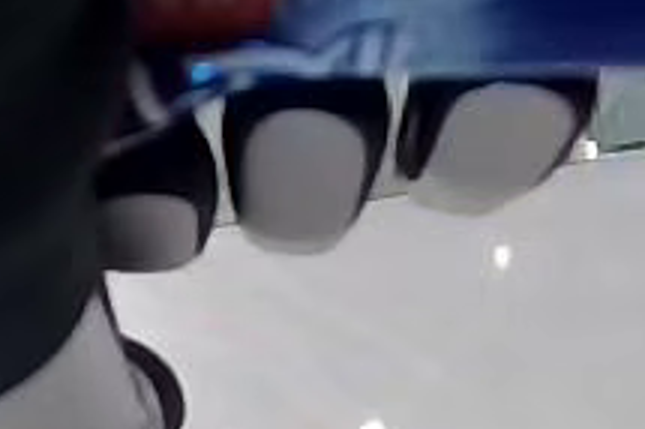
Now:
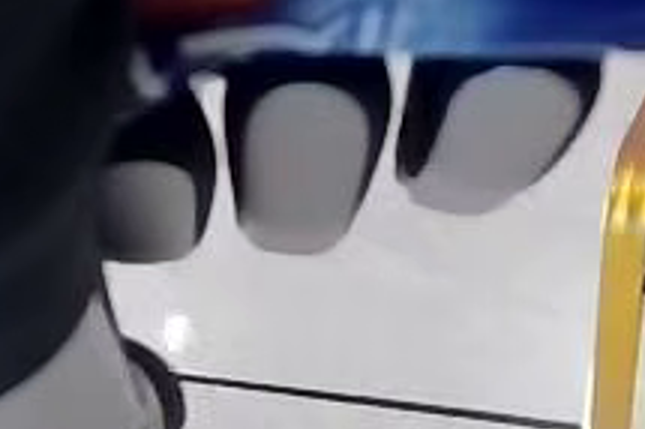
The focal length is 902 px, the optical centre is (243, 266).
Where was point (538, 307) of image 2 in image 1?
out of view
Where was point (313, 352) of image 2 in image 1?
out of view
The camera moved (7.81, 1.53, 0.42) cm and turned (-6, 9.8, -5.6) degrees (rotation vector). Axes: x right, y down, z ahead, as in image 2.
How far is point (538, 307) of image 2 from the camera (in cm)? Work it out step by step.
Same point in image 1: out of view, so can't triangulate
Depth by eye ≈ 47.2 cm
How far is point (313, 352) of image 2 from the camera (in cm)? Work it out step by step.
Same point in image 1: out of view, so can't triangulate
Depth by eye ≈ 54.7 cm
